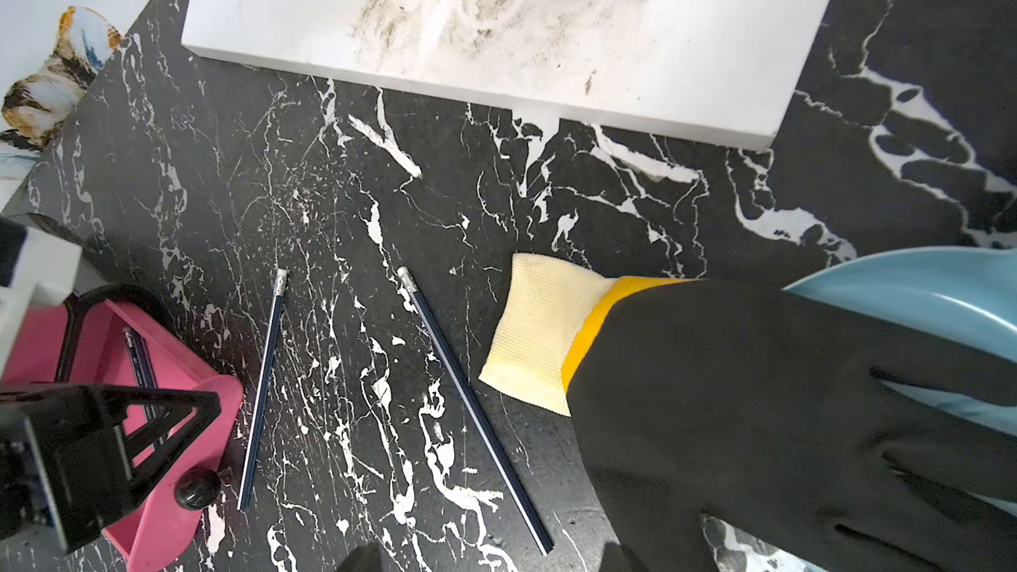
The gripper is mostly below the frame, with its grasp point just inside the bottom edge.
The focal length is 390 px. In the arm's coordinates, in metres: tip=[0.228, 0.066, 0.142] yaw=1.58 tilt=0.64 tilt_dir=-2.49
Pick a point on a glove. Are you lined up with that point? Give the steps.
Glove: at (738, 415)
Where the gripper would land if lowered straight down: (580, 463)
Offset right in the image ≈ 0.066 m
Offset up in the image ≈ 0.025 m
Image right, in the arm's axes = (cos(yaw), sin(yaw)) = (cos(1.58), sin(1.58)) = (-0.009, 1.000)
Image up, in the arm's axes = (-sin(yaw), cos(yaw)) = (-1.000, -0.009)
Move = offset right × image right + offset up × image up = 0.066 × (-0.009, 1.000) + 0.025 × (-1.000, -0.009) = (-0.026, 0.066) m
Target = tip + move = (0.228, 0.066) + (-0.026, 0.066) = (0.202, 0.132) m
Length of the move = √((-0.026)² + 0.066²) = 0.071 m
Lined up (within 0.02 m)? 0.071 ≥ 0.02, so no
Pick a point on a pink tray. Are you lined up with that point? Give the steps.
Pink tray: at (150, 535)
Where the gripper would land if lowered straight down: (580, 463)
Offset right in the image ≈ -0.341 m
Offset up in the image ≈ -0.088 m
Image right, in the arm's axes = (cos(yaw), sin(yaw)) = (cos(1.58), sin(1.58)) = (-0.009, 1.000)
Image up, in the arm's axes = (-sin(yaw), cos(yaw)) = (-1.000, -0.009)
Move = offset right × image right + offset up × image up = -0.341 × (-0.009, 1.000) + (-0.088) × (-1.000, -0.009) = (0.091, -0.340) m
Target = tip + move = (0.228, 0.066) + (0.091, -0.340) = (0.319, -0.274) m
Length of the move = √(0.091² + (-0.340)²) = 0.352 m
Lined up (within 0.02 m)? 0.352 ≥ 0.02, so no
